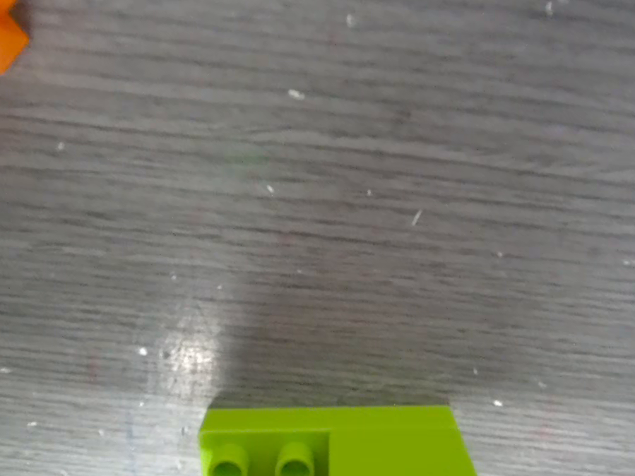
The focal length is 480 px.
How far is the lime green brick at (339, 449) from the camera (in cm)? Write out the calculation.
Real size ≈ 5.8 cm
Edges: (201, 451), (465, 448)
Size in the image = √((465 - 201)² + (451 - 448)²) = 264 px
Depth = focal length · real size / size in the image = 480 · 5.8 / 264 = 10.5 cm
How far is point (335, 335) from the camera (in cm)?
11.5
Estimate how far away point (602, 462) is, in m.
0.12
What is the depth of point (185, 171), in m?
0.10
